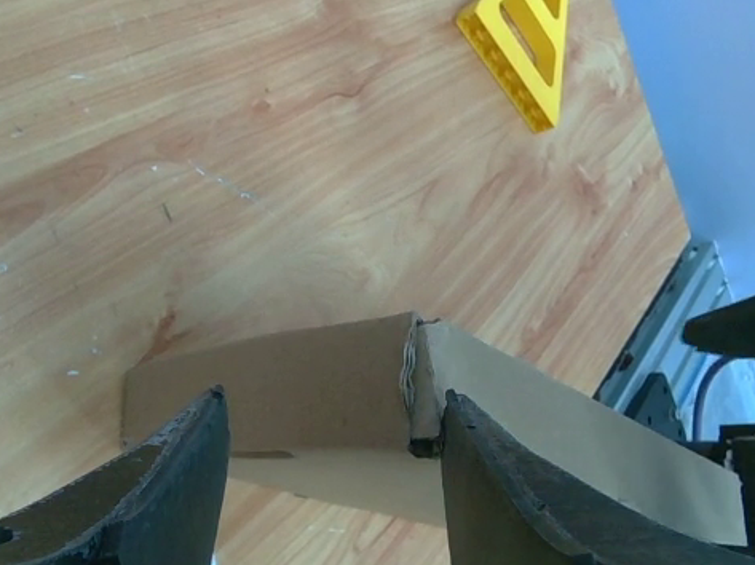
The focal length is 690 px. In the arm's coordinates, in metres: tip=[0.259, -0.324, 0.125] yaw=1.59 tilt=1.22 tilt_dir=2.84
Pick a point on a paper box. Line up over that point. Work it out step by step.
Paper box: pixel (334, 390)
Spot straight below the gripper: (108, 427)
Offset right in the picture ≈ 0.019 m
Offset up in the picture ≈ 0.007 m
Picture right, in the arm's axes = (cos(yaw), sin(yaw)) = (cos(1.59), sin(1.59)) = (-0.019, 1.000)
Picture up, in the arm's axes = (-sin(yaw), cos(yaw)) = (-1.000, -0.019)
Move = offset right × picture right + offset up × picture up = 0.019 × (-0.019, 1.000) + 0.007 × (-1.000, -0.019) = (-0.007, 0.019) m
Target = tip + move = (0.259, -0.324) + (-0.007, 0.019) = (0.252, -0.305) m
Distance to move = √((-0.007)² + 0.019²) = 0.02025 m
Lined up before moving (within 0.02 m)? 0.02025 ≥ 0.02, so no
